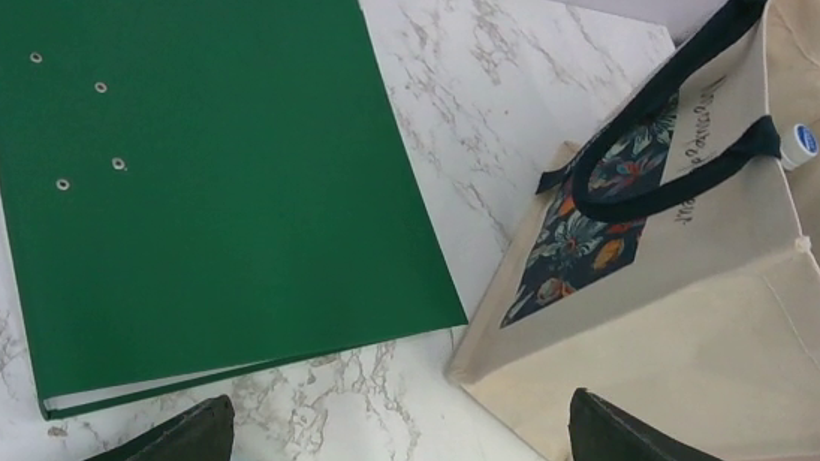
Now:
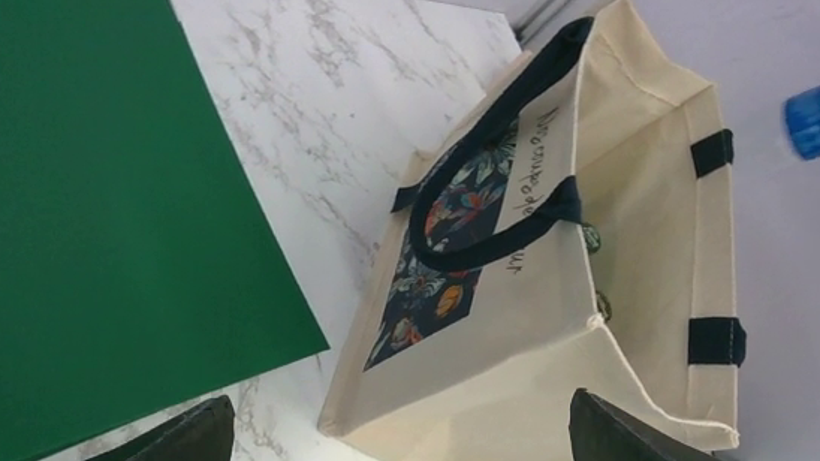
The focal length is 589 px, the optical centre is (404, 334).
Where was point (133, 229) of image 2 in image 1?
[305, 188]
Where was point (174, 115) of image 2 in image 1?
[348, 92]
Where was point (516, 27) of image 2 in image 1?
[677, 41]
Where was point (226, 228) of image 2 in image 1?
[384, 198]
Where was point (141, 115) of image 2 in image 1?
[321, 89]
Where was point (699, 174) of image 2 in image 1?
out of view
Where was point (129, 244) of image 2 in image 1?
[300, 200]
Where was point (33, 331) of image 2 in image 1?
[214, 263]
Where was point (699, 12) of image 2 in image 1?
out of view
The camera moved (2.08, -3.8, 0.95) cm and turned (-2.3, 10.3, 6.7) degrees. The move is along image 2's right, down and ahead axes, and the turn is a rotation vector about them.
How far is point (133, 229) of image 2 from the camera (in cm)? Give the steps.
Same point in image 1: (305, 188)
Lens distortion: small
Without the rotation = (305, 188) rotated by (2.3, -10.3, -6.7) degrees = (171, 174)
Parallax in y = 174 − 229 = -55 px
Pixels from centre = 174 − 334 = -160 px
Depth = (focal length × move down − pixels from centre × move ahead) ÷ parallax = (589 × (-3.8) − (-160) × 0.95) ÷ (-55) = (-2238.2 − (-152)) ÷ (-55) = -2086.2 ÷ (-55) = 37.9 cm
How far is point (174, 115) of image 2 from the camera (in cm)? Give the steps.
Same point in image 1: (348, 92)
Lens distortion: small
Without the rotation = (348, 92) rotated by (2.3, -10.3, -6.7) degrees = (205, 69)
Parallax in y = 69 − 115 = -46 px
Pixels from centre = 69 − 334 = -265 px
Depth = (focal length × move down − pixels from centre × move ahead) ÷ parallax = (589 × (-3.8) − (-265) × 0.95) ÷ (-46) = (-2238.2 − (-251.75)) ÷ (-46) = -1986.45 ÷ (-46) = 43.2 cm
